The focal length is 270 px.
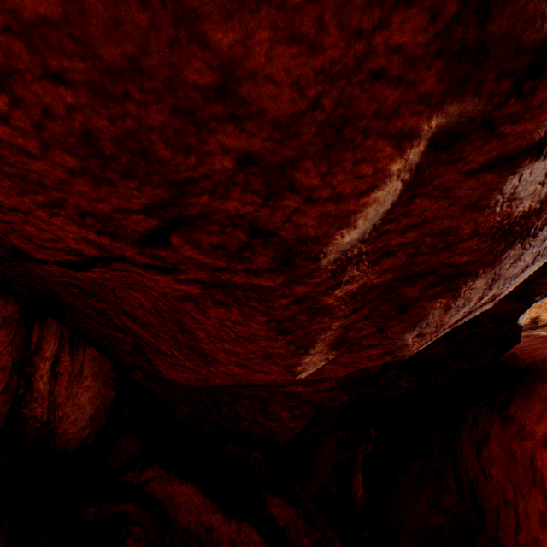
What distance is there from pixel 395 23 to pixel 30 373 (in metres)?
7.63

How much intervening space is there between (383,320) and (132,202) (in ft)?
9.02

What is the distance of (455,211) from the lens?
7.22ft

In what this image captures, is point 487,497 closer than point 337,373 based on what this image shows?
No

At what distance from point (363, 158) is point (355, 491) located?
116 ft

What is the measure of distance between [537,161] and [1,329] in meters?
8.14

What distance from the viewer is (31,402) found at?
5.55 meters

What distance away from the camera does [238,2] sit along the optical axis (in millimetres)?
1127

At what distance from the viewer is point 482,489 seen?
580 centimetres

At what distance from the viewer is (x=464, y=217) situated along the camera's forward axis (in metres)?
2.26

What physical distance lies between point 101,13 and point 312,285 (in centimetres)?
194

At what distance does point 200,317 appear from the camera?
9.20 ft

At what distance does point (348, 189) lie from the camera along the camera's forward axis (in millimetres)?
1706

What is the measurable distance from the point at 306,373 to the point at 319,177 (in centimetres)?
255

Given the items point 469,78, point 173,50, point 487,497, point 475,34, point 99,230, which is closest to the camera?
point 173,50

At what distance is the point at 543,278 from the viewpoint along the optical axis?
16.7ft

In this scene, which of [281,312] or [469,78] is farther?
[281,312]

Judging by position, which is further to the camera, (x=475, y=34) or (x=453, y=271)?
(x=453, y=271)

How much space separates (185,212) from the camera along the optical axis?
1776 millimetres

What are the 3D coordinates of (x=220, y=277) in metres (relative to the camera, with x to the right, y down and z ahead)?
(-0.44, 0.03, 2.27)

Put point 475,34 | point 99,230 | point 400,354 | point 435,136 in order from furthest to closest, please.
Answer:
point 400,354
point 99,230
point 435,136
point 475,34

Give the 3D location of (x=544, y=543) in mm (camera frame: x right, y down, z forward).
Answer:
(4283, 4256, 4316)

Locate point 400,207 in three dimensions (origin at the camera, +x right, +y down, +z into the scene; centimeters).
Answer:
(94, -49, 203)
